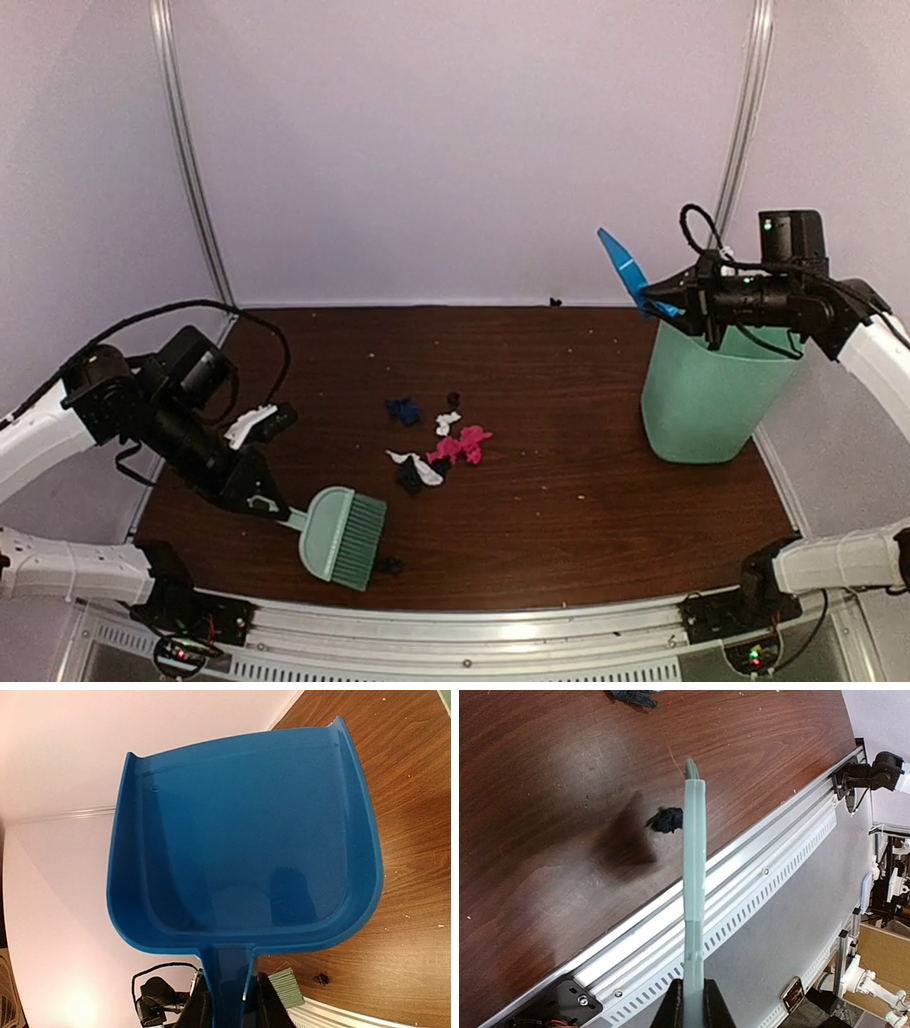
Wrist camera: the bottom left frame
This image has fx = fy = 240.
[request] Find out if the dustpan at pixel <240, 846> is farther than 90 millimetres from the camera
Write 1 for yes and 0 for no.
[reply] 1
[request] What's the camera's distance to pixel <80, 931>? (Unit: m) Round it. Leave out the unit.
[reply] 0.74
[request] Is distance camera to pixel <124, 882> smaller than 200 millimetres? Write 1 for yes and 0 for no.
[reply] 1
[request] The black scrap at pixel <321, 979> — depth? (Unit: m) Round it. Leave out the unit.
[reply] 0.47
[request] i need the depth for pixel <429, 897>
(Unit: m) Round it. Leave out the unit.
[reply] 0.26
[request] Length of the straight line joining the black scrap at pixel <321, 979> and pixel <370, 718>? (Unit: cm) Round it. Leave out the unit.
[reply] 54
